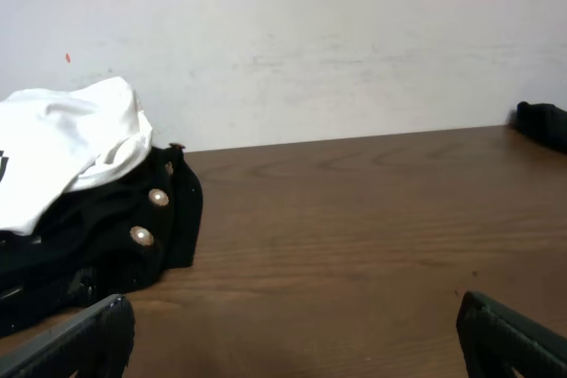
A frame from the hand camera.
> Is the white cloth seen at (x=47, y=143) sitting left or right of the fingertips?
Left
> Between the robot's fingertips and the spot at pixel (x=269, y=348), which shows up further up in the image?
The robot's fingertips
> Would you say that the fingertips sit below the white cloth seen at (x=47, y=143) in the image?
Yes
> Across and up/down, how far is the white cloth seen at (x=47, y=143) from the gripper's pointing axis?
Left: 234mm / down: 31mm
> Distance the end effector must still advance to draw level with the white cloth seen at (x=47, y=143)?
242mm
